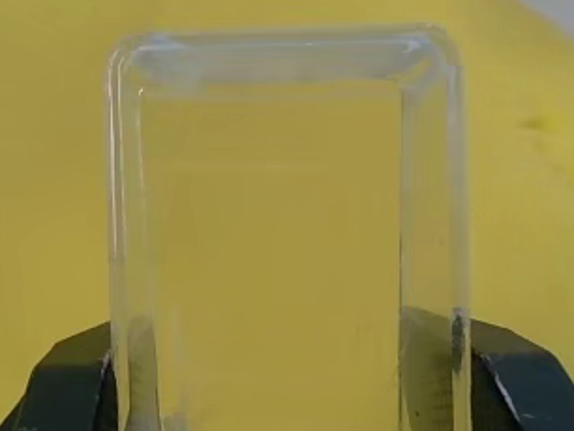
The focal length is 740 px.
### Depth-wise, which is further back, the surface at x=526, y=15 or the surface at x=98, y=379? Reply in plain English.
Farther: the surface at x=526, y=15

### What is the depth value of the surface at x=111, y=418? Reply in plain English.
The depth is 7.3 cm.

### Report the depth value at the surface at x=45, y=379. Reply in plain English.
Roughly 7.1 cm from the viewpoint.

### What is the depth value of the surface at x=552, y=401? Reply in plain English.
It's roughly 7.3 cm from the lens.

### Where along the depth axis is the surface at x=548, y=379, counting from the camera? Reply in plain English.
7.6 cm, roughly.

